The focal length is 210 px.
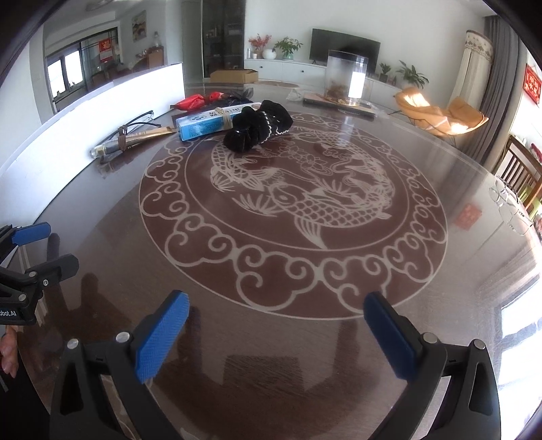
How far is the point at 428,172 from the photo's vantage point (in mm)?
242

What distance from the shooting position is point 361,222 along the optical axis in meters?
0.168

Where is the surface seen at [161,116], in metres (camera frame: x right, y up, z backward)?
(-0.225, 0.228, -0.321)

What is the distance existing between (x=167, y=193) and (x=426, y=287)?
0.243 metres

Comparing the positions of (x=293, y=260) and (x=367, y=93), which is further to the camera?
(x=367, y=93)

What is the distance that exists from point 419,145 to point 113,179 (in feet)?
1.649

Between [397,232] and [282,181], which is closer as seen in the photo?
[397,232]

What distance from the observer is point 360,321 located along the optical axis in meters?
0.116

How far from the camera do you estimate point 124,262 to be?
131mm

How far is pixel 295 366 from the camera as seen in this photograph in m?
0.099

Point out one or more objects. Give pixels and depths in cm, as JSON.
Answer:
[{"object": "tube", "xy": [132, 140], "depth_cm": 23.2}, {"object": "black scrunchie", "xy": [257, 127], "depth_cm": 20.7}, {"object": "desk", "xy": [271, 338], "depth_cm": 10.9}, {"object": "blue box", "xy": [207, 124], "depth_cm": 24.1}]

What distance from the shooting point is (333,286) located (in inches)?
5.18

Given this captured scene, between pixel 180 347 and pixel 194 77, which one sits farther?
pixel 194 77

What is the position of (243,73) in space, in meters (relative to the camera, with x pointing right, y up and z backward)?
(-0.422, 2.111, -2.163)

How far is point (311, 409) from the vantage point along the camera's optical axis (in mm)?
82

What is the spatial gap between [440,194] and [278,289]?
250 mm

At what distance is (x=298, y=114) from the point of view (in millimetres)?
321

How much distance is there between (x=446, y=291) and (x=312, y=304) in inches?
4.83
